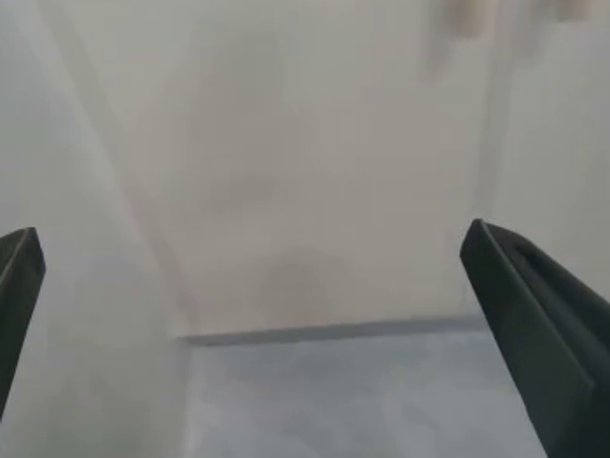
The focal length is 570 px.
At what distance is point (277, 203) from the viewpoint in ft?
2.200

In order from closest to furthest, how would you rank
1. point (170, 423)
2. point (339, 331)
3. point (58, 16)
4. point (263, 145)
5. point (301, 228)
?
point (58, 16) < point (263, 145) < point (301, 228) < point (170, 423) < point (339, 331)

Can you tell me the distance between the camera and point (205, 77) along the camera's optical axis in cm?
55.2

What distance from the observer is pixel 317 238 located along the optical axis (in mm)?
716

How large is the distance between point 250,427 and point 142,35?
23.57 inches

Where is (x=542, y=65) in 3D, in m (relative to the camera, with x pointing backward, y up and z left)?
(-0.567, 0.147, -0.210)

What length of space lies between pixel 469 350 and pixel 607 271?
0.782ft

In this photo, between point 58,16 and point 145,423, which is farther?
point 145,423

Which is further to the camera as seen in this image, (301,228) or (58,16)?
(301,228)

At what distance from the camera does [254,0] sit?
504 millimetres

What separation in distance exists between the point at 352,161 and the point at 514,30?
18.8 cm

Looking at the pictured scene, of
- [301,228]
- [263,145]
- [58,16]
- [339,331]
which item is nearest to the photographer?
[58,16]

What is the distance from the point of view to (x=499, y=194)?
678 mm

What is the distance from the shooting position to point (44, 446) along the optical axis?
18.95 inches

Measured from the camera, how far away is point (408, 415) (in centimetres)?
86.9

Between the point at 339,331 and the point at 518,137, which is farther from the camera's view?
the point at 339,331

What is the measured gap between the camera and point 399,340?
37.56 inches

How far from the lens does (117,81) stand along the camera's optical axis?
1.807 feet

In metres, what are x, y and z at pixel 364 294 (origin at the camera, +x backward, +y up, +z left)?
(-0.796, -0.089, -0.076)

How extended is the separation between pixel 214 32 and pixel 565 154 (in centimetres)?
38.2

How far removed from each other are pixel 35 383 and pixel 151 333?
0.290m

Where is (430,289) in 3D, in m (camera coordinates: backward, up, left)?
(-0.794, -0.081, -0.163)

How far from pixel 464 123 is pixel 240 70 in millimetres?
229
